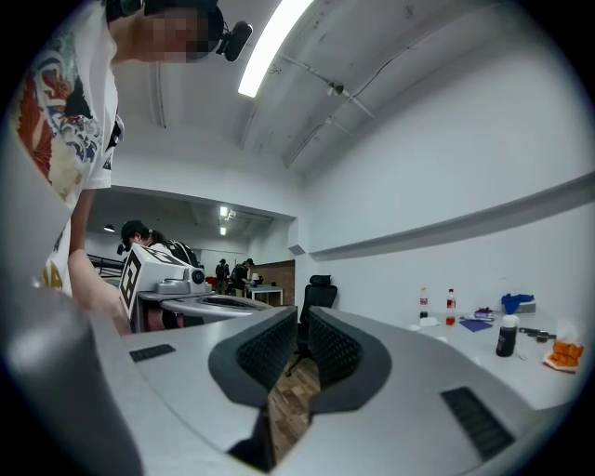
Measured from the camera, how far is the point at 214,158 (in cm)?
192.6

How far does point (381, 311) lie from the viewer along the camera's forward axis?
128.3 cm

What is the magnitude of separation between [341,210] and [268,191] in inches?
50.66

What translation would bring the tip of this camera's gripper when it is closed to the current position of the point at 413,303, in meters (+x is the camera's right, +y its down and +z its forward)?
(1.068, 0.546, 0.917)

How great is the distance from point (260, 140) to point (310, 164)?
1.025 meters

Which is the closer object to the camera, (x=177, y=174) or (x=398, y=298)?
(x=398, y=298)

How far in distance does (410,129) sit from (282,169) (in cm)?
216.2

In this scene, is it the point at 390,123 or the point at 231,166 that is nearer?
the point at 390,123

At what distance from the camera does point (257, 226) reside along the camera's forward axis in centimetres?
550.6

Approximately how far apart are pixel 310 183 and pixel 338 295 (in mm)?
2012

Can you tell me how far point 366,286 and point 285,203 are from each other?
1.843 meters

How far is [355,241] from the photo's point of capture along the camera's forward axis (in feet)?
5.121

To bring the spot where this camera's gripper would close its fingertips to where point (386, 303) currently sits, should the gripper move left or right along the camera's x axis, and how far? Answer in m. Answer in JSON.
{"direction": "right", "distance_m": 0.926}

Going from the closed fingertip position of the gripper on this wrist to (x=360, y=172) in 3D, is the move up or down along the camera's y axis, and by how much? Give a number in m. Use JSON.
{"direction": "up", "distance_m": 0.880}

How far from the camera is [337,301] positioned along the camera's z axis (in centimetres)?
185.4

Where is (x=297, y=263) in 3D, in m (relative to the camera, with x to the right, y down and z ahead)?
(-0.023, 0.470, 2.633)

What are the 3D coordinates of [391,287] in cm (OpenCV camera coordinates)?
(95.5, 50.1, 124.7)

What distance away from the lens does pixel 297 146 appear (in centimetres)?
230.2

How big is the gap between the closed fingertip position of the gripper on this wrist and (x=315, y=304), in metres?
1.943

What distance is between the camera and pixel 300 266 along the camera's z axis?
2.515m

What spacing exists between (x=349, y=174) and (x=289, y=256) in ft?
6.871

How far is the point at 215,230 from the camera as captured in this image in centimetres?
553.4

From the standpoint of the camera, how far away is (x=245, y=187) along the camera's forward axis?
2.143 m

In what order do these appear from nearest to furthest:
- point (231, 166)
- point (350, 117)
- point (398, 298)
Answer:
point (398, 298), point (350, 117), point (231, 166)

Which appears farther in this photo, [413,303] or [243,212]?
[243,212]

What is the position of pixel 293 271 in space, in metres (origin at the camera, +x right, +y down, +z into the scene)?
(-0.113, 0.738, 3.168)

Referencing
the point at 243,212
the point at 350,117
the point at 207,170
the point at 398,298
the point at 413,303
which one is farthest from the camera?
the point at 243,212
